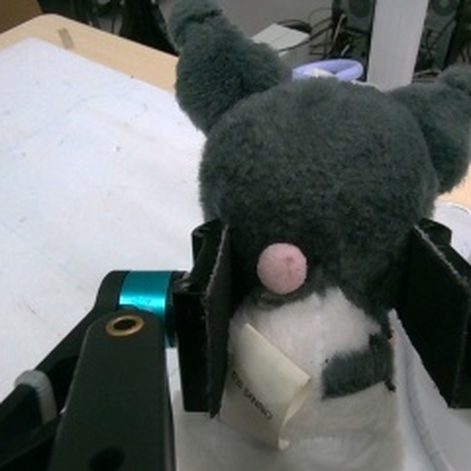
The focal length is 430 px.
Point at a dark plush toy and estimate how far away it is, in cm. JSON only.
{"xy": [334, 156], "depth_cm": 8.5}
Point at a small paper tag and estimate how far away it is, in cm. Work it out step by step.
Pixel: (265, 389)
Endpoints: (228, 373), (303, 401)
Apparent size = sqrt((303 - 228)**2 + (401 - 373)**2) = 80 px
True size ~ 1.6 cm
Distance from the camera = focal length * true size / apparent size = 430 * 1.6 / 80 = 8.6 cm
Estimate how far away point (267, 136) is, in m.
0.088
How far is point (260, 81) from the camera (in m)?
0.105
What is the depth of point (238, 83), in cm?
10.4
